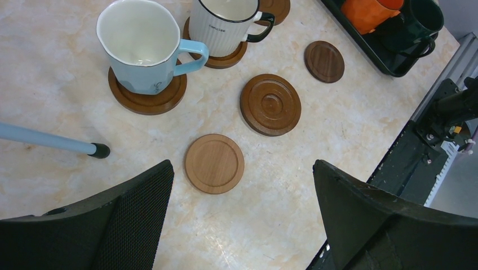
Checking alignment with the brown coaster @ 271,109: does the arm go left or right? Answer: Aligning the TCP with the brown coaster @ 271,109 requires a shift to the right.
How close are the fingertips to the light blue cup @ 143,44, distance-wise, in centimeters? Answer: The gap between the jaw tips and the light blue cup @ 143,44 is about 26.4 centimeters.
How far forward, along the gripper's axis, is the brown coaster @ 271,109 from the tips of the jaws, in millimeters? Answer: Moving straight along its axis, the tool tip reaches the level of the brown coaster @ 271,109 after 219 millimeters.
